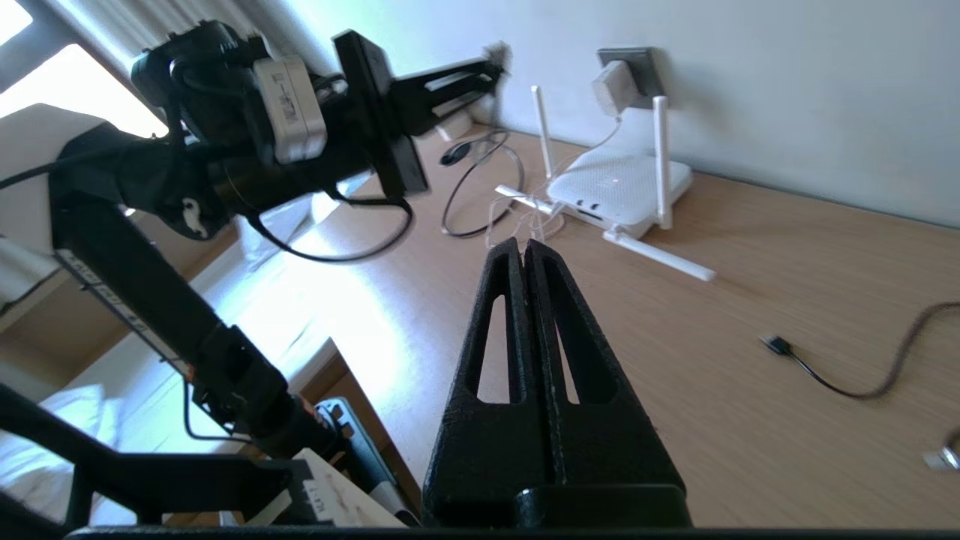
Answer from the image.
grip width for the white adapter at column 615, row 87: 52 mm
